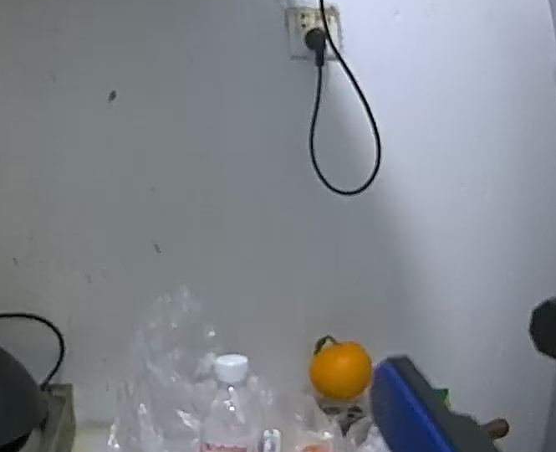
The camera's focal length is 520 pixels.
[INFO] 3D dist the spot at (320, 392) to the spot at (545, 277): 556 mm
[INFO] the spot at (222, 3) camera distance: 787 mm
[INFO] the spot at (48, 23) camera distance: 722 mm
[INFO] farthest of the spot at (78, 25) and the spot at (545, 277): the spot at (545, 277)
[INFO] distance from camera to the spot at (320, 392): 762 mm
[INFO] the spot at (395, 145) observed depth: 868 mm
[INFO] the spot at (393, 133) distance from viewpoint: 866 mm
